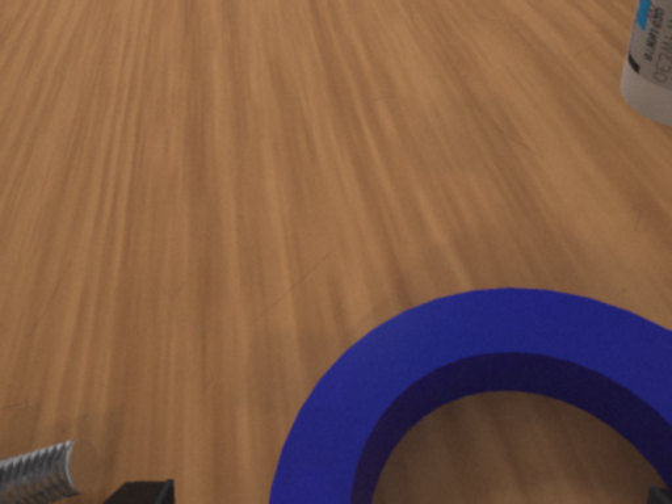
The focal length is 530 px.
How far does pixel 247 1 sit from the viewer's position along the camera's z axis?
356 millimetres

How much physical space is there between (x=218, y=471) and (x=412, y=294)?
0.273 ft

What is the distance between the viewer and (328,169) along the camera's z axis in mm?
230

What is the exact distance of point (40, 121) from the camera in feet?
1.041

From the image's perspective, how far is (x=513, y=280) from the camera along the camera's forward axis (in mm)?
175

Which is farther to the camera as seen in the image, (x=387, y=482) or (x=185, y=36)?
(x=185, y=36)

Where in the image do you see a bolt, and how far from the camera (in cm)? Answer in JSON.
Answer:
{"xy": [49, 473], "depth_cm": 14.8}

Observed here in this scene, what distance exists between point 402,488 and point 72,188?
0.713 ft

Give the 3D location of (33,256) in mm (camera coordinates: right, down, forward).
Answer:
(-138, 2, 239)

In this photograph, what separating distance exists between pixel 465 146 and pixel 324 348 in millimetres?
106

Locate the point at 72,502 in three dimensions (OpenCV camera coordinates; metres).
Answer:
(-0.081, 0.077, 0.161)

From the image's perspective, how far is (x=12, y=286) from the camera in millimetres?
229

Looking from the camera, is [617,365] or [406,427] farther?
[406,427]

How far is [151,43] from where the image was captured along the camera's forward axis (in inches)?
13.74

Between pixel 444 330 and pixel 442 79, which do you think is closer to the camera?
pixel 444 330

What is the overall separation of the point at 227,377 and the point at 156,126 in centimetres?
16.5

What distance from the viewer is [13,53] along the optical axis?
1.288 ft

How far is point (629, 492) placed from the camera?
0.426 ft
